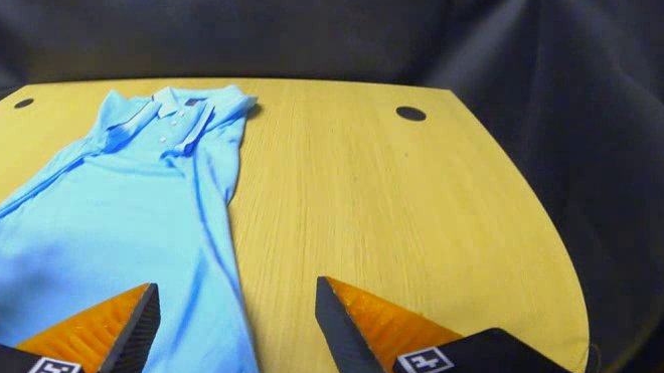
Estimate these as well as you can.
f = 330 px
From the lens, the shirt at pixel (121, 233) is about 10.4 in away.
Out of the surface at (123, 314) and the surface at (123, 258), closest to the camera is the surface at (123, 314).
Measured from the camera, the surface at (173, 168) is 13.5 in away.
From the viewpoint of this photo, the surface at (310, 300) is 10.0 in away.
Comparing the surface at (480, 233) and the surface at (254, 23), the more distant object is the surface at (254, 23).
